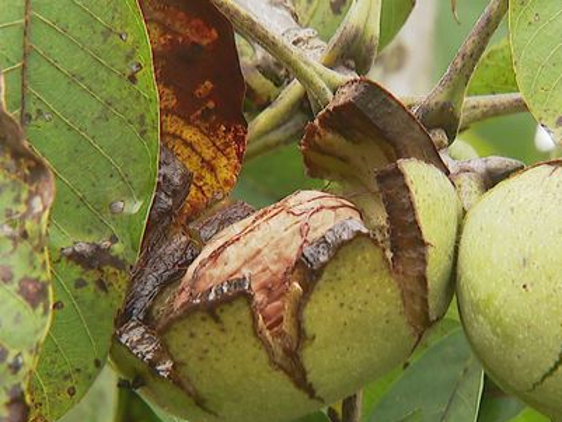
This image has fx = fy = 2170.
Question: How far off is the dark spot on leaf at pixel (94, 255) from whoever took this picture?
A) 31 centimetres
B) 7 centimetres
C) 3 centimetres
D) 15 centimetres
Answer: A) 31 centimetres

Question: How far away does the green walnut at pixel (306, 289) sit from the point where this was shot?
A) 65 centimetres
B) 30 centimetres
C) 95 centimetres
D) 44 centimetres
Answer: B) 30 centimetres

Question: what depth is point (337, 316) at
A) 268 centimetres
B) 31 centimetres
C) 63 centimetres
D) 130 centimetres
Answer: B) 31 centimetres

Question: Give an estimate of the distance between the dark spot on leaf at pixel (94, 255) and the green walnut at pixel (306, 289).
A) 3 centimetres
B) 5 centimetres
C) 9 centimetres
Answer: A) 3 centimetres

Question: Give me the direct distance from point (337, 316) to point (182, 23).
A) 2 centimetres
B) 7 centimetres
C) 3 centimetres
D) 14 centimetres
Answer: B) 7 centimetres

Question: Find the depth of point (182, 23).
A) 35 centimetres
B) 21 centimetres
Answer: A) 35 centimetres

